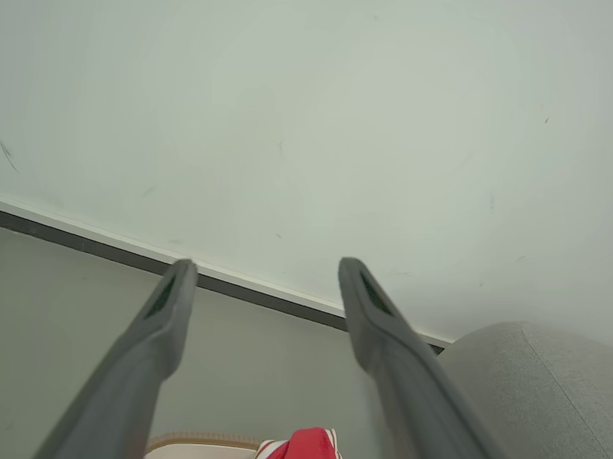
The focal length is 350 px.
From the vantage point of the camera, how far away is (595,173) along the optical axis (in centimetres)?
73.8

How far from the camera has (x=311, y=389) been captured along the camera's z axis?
71.9 cm

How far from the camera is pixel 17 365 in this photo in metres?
0.479

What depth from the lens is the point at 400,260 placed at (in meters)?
0.813

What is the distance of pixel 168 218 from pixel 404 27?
0.532 meters

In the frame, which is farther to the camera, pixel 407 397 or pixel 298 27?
pixel 298 27

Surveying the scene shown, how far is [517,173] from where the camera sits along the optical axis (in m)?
0.723

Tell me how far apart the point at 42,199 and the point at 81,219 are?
0.270ft

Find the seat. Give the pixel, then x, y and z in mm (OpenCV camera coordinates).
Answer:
(577,399), at (361, 227, 497)

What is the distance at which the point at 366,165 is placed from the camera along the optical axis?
681 mm

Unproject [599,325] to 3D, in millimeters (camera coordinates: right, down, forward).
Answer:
(764, 253, 993)

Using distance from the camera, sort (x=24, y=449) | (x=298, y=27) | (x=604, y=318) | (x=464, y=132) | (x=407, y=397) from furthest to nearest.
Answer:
(x=604, y=318), (x=464, y=132), (x=298, y=27), (x=24, y=449), (x=407, y=397)

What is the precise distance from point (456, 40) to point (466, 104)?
10.6cm

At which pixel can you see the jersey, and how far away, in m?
[302,457], 0.412 m

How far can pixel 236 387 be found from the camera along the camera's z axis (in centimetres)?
63.8

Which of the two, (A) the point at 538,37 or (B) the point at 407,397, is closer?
(B) the point at 407,397

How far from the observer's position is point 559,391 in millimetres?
511

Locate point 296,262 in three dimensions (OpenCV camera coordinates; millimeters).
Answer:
(-23, 73, 789)

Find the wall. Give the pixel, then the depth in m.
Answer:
(259,110), 0.607 m

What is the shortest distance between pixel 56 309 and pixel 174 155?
0.356m
